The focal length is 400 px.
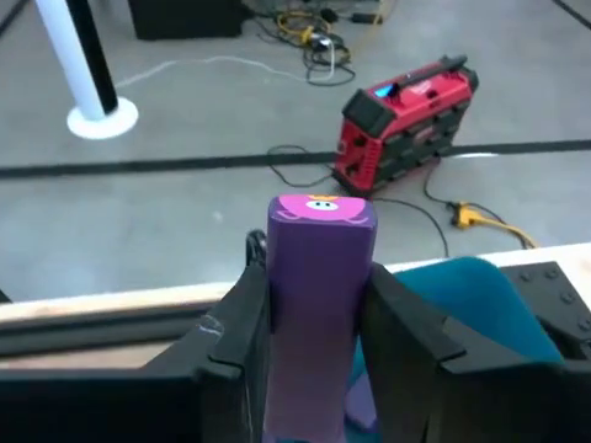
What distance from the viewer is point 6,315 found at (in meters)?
0.262

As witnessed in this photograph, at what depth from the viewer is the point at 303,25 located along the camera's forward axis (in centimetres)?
246.7

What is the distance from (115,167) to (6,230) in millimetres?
436

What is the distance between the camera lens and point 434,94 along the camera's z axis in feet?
4.399

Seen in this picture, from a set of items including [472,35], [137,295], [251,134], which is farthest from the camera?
[472,35]

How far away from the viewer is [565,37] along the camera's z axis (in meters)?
2.573

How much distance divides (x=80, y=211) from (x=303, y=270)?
153.5cm

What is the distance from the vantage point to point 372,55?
7.477 ft

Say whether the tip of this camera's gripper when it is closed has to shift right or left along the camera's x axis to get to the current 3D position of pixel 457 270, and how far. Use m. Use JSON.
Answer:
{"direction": "right", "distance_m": 0.095}

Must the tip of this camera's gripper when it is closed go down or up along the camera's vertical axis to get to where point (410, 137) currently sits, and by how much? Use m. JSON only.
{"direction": "up", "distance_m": 0.307}

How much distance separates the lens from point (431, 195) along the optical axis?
1.575m

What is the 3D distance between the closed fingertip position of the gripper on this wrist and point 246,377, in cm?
5.5

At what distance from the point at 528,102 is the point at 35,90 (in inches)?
96.52

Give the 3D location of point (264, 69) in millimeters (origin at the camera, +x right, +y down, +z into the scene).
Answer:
(-168, -809, 2115)

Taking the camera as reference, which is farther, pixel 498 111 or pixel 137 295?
pixel 498 111

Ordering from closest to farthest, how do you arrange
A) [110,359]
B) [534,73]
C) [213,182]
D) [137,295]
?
1. [110,359]
2. [137,295]
3. [213,182]
4. [534,73]

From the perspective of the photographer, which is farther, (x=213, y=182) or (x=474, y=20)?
(x=474, y=20)

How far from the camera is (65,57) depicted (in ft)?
4.908

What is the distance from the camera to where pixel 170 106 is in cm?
185.4

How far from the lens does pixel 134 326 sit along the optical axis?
264mm

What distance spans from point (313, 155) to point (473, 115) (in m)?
0.864

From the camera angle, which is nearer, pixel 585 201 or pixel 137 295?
pixel 137 295

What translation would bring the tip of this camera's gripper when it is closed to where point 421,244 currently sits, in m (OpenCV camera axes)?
(0.432, 0.061, 1.300)

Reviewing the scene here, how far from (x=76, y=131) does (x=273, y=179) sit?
0.891 meters

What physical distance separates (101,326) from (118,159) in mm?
1496

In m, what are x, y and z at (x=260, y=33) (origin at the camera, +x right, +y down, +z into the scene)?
(-0.210, -1.123, 2.371)

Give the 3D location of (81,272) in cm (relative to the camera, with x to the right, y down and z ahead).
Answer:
(-68.2, 16.3, 125.1)
